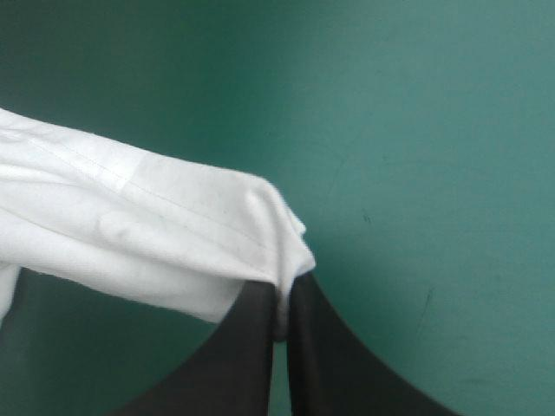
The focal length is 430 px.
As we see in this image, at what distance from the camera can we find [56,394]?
0.854 feet

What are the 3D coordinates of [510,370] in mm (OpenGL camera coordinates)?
(121, -95, -224)

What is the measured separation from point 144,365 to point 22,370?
0.264 feet

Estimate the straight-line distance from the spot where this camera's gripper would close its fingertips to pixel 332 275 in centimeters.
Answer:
13.3

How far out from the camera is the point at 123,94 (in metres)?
0.30

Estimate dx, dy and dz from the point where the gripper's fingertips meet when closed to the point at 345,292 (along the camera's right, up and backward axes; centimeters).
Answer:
(3.9, -2.8, -12.4)

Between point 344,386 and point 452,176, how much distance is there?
210 mm

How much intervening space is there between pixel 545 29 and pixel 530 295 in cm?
16.0

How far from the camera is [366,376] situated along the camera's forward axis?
0.07 meters

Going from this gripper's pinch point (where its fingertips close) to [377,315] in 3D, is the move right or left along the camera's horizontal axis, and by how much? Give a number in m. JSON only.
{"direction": "right", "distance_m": 0.055}

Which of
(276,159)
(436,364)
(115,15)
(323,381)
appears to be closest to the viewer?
(323,381)

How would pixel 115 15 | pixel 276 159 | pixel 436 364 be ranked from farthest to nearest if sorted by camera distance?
pixel 115 15 → pixel 276 159 → pixel 436 364

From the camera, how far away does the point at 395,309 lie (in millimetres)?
240

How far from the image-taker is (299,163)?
0.27m

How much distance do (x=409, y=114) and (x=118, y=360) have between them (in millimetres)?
231

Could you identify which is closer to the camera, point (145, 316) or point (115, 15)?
point (145, 316)

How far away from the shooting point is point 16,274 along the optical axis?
11.07 inches

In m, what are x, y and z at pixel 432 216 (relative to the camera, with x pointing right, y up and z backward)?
(0.090, -0.016, -0.249)

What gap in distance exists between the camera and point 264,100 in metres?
0.28

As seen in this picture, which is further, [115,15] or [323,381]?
[115,15]

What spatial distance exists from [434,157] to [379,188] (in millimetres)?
37

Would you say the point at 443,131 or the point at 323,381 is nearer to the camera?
the point at 323,381

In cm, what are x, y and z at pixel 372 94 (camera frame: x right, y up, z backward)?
(6.1, 5.9, -27.2)

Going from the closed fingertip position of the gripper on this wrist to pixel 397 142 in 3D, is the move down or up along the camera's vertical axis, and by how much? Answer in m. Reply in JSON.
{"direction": "up", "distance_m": 0.060}

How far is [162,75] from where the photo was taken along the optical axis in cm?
30.1

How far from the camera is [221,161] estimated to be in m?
0.28
